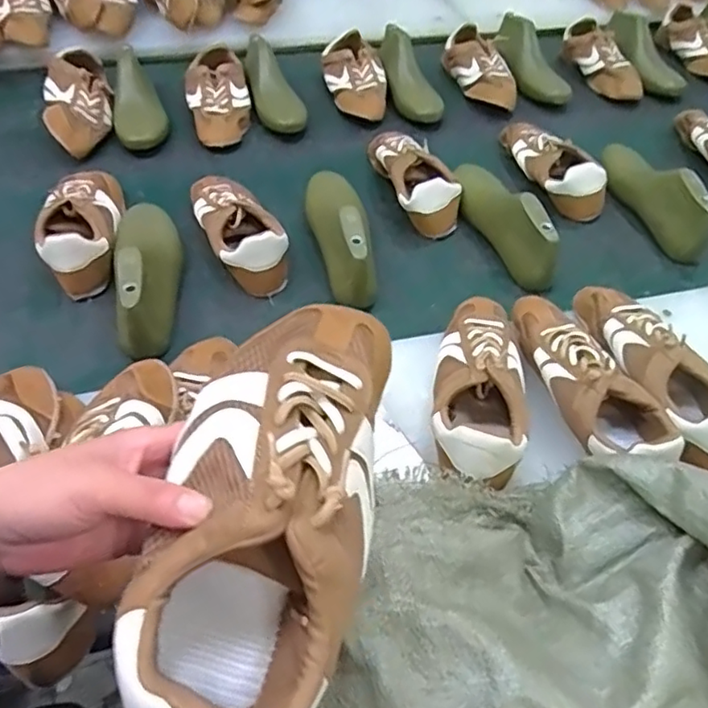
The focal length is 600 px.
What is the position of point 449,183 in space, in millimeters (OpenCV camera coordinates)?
(142, -253, 900)

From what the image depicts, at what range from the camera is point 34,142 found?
39.61 inches

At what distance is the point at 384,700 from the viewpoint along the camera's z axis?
1.215 ft

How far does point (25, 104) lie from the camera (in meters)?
1.086

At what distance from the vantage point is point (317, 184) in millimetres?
913

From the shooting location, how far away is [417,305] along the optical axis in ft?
2.658

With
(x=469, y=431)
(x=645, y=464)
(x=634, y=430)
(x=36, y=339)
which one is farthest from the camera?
(x=36, y=339)

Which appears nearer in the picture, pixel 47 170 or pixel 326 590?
pixel 326 590

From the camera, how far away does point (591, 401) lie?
57.9 cm

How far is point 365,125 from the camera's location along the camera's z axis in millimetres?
1125

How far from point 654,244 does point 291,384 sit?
782 mm

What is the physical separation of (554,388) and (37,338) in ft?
1.993

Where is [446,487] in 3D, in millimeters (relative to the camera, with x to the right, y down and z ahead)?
(74, 108, 485)

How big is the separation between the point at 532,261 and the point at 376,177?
0.345m

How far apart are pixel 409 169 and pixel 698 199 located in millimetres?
414

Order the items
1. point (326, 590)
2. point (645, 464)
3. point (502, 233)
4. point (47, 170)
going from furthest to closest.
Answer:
1. point (47, 170)
2. point (502, 233)
3. point (645, 464)
4. point (326, 590)

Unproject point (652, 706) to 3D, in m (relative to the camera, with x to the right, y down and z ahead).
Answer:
(0.184, 0.217, 0.373)

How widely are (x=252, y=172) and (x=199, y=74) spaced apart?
0.736 feet

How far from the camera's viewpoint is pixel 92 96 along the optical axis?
1.028 metres

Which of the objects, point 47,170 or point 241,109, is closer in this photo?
point 47,170

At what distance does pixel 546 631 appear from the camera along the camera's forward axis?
0.446 meters

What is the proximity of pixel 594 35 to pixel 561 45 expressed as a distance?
11.1 cm

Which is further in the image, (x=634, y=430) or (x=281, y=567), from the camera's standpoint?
(x=634, y=430)
